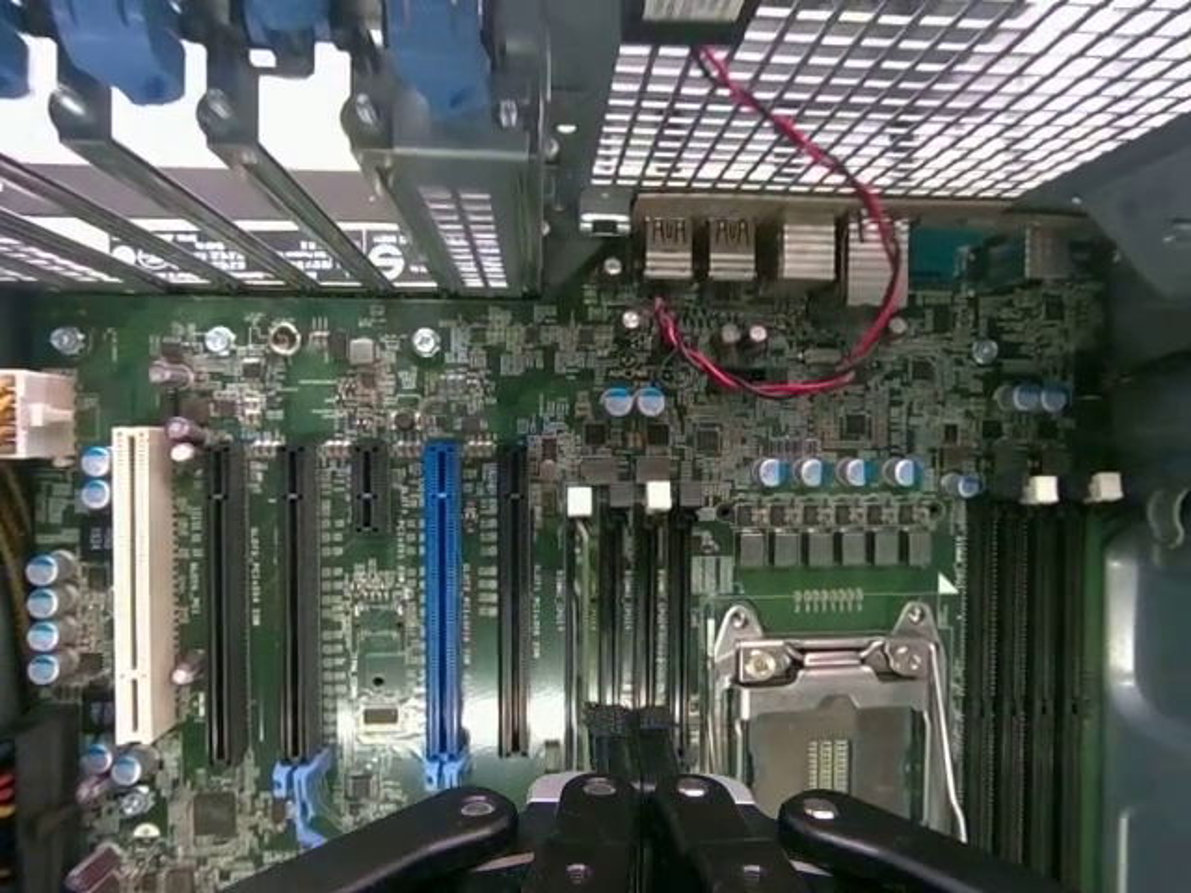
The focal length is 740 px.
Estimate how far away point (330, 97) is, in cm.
10.6
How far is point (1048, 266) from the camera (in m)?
0.203
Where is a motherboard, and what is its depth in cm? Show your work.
Position in the image: (365, 544)
Opposite edges: (43, 572), (1083, 552)
Size in the image = sqrt((1083 - 43)**2 + (572 - 552)**2) = 1040 px
Real size ~ 30.5 cm
Distance = focal length * real size / size in the image = 740 * 30.5 / 1040 = 21.7 cm
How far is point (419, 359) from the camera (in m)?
0.214
